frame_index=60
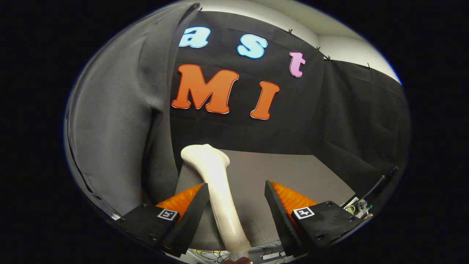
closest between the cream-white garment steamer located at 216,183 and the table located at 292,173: the cream-white garment steamer
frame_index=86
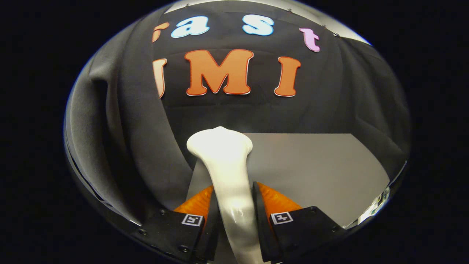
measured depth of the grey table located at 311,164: 20.2 centimeters
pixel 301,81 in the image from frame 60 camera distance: 80.8 centimeters
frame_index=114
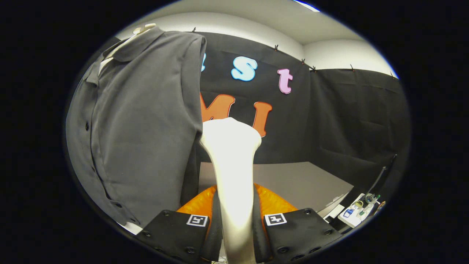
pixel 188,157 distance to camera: 15.7 centimeters
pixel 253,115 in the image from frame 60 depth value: 85.5 centimeters
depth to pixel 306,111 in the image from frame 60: 96.4 centimeters
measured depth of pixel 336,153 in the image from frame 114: 85.3 centimeters
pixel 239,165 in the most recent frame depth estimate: 12.4 centimeters
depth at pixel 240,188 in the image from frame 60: 23.8 centimeters
